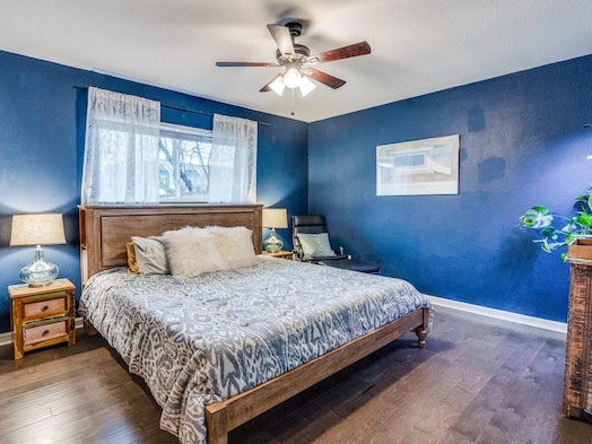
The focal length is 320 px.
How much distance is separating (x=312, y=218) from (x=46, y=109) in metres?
3.59

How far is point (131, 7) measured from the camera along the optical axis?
211 centimetres

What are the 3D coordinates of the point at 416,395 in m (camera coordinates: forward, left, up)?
(2.19, -0.79, -1.16)

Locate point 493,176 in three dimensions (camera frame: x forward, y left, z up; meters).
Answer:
(3.64, -2.17, 0.51)

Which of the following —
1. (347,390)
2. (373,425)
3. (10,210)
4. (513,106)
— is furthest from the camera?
(513,106)

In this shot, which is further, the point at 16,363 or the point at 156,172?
the point at 156,172

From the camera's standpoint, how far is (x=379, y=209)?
463cm

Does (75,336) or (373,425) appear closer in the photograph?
(373,425)

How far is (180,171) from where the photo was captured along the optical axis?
12.5 ft

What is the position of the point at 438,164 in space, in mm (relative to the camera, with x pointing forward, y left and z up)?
(4017, -1755, 717)

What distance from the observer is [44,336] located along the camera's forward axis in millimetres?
2579

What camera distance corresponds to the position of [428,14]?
7.64 feet

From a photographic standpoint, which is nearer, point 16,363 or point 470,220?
point 16,363

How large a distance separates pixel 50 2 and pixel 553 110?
4387 millimetres

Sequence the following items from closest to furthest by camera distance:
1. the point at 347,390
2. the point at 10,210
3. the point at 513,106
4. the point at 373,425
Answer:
the point at 373,425
the point at 347,390
the point at 10,210
the point at 513,106

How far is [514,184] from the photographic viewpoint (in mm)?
3497

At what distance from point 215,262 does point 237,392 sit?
166 cm

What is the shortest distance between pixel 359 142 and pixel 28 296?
14.1 feet

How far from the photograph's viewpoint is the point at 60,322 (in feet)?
8.70

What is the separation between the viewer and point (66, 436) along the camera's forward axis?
1.67 metres

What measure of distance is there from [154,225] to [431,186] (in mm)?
3362

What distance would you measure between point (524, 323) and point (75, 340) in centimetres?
444

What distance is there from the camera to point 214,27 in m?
2.40
